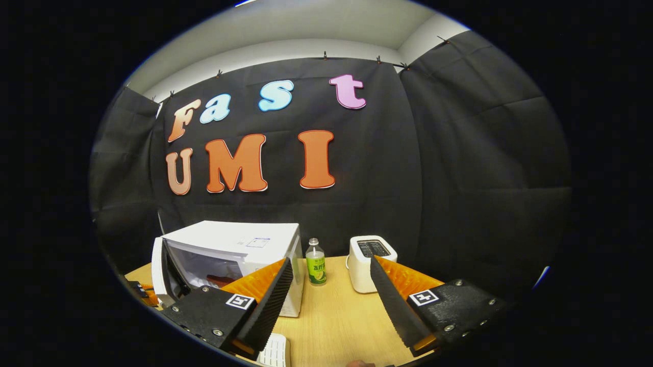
Relative to the camera, the point at (217, 150) sits at a depth of 26.5 inches.
Relative to the camera, the point at (315, 273) sits at a depth of 17.7 inches.
Relative to the camera, the point at (383, 270) sits at a depth of 4.4 inches.
Relative to the camera, the point at (237, 101) sits at a depth of 26.5 inches.
